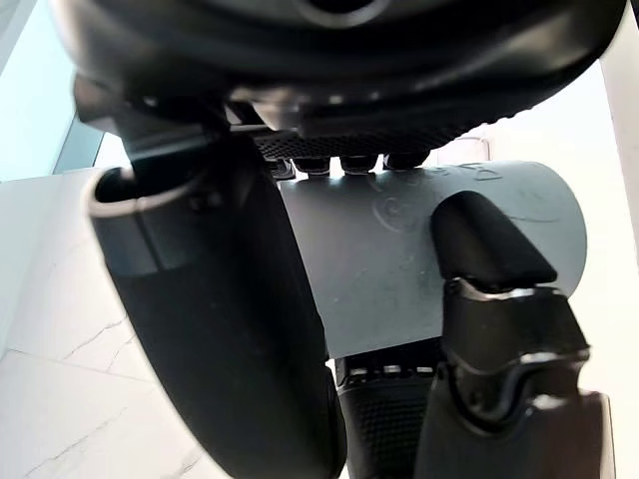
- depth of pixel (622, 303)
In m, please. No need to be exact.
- 0.25 meters
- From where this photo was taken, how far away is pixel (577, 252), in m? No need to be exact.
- 0.11 meters
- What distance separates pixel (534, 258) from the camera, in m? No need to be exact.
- 0.07 meters
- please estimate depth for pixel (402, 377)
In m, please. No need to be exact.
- 0.13 meters
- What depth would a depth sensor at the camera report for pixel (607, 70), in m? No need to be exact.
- 0.30 meters
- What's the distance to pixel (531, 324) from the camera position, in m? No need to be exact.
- 0.06 meters
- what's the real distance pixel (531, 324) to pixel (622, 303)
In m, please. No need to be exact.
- 0.29 meters
